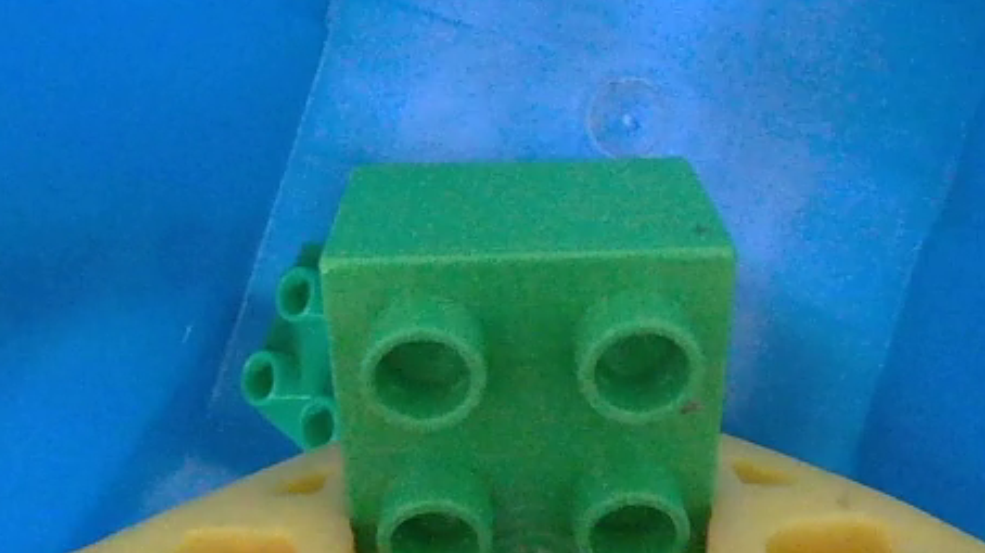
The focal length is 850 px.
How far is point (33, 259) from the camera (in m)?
0.097
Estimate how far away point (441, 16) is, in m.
0.171
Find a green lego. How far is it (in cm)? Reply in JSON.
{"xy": [530, 313], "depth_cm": 6.5}
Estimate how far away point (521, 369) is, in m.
0.067
